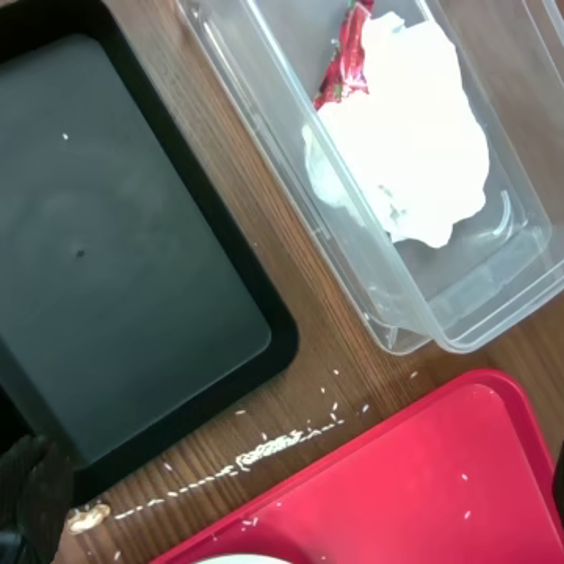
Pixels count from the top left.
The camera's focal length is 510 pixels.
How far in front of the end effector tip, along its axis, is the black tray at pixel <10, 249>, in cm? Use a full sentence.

Projected onto the approach axis, the distance from the fingertips to the black tray at pixel <10, 249> comes to 22.5 centimetres.

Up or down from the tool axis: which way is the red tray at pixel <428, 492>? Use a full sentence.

In the gripper frame, the vertical direction toward the red tray at pixel <428, 492> is down.

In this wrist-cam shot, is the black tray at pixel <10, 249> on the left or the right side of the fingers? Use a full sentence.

To bring the tool in line with the black tray at pixel <10, 249>, nudge it left.

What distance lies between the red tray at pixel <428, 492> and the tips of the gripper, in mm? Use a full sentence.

The distance from the fingertips to the red tray at pixel <428, 492> is 349 millimetres.

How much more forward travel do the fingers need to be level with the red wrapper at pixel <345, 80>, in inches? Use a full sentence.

To be level with the red wrapper at pixel <345, 80>, the gripper must still advance 12.5 inches.

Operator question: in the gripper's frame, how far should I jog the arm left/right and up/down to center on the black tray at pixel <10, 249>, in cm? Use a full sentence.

To line the gripper up with the black tray at pixel <10, 249> in its own frame, it should move 19.1 centimetres left and 5.0 centimetres down.

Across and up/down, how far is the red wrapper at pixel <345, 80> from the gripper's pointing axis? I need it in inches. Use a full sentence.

The sideways and vertical offset from the gripper's axis to the red wrapper at pixel <345, 80> is 0.9 inches right and 1.7 inches up.

